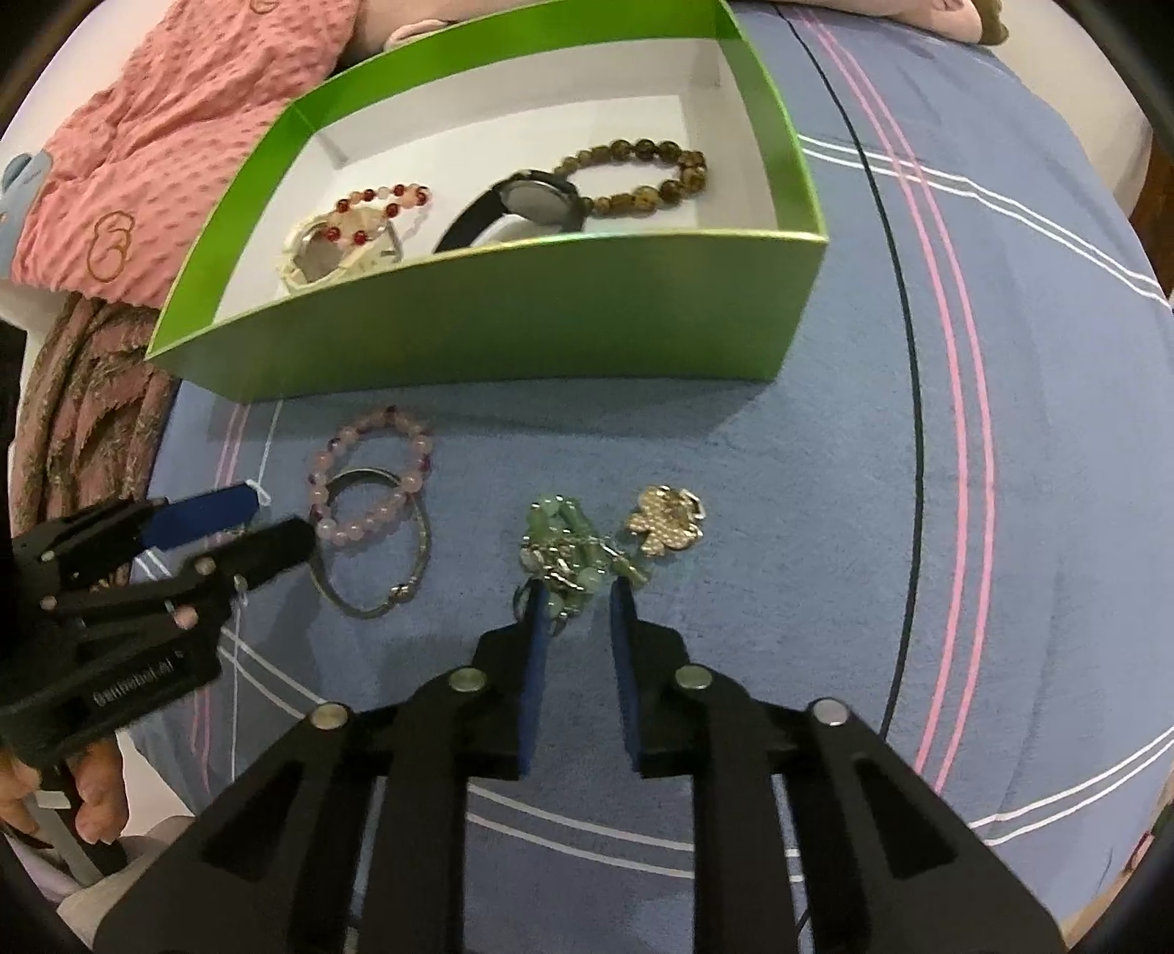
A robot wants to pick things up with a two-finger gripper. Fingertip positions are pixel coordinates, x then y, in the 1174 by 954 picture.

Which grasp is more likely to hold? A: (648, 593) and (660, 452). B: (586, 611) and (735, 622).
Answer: A

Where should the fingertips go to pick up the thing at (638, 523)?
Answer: [[599, 538], [736, 506]]

